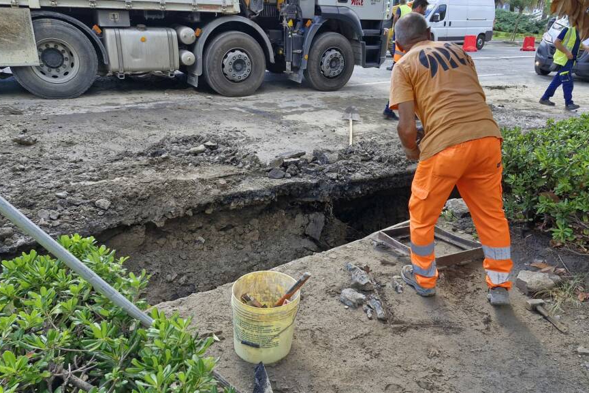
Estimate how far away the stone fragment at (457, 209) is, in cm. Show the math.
Edge pixels: (444, 208), (467, 208)
True size: about 22.3 cm
Size in the image = 467 - 444 = 23 px
Focal length: about 480 px
Depth = focal length * true size / size in the image = 480 * 22.3 / 23 = 465.4 cm
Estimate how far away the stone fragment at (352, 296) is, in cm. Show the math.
Edge pixels: (339, 298), (365, 298)
True size: about 18.0 cm
Size in the image = 365 - 339 = 26 px
Depth = focal length * true size / size in the image = 480 * 18.0 / 26 = 332.3 cm
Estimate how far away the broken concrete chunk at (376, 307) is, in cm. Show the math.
Edge pixels: (370, 295), (385, 320)
True size: about 19.8 cm
Size in the image = sqrt((385 - 370)^2 + (320 - 295)^2) = 29 px
Depth = focal length * true size / size in the image = 480 * 19.8 / 29 = 327.7 cm
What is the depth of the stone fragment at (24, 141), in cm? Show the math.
Edge pixels: (12, 139), (37, 141)
True size: about 26.5 cm
Size in the image = sqrt((37 - 12)^2 + (141 - 139)^2) = 25 px
Depth = focal length * true size / size in the image = 480 * 26.5 / 25 = 508.8 cm
